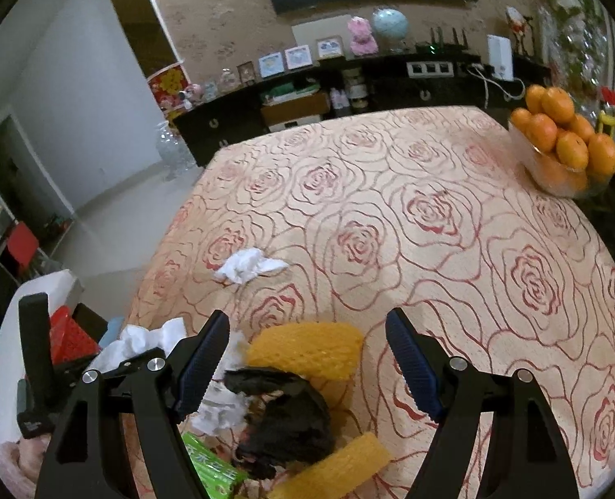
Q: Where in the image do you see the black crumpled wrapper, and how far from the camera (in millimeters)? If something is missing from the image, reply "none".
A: (285, 423), 122 mm
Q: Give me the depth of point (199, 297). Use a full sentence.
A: Point (199, 297) has a depth from the camera of 277 mm.
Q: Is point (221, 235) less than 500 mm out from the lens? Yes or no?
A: Yes
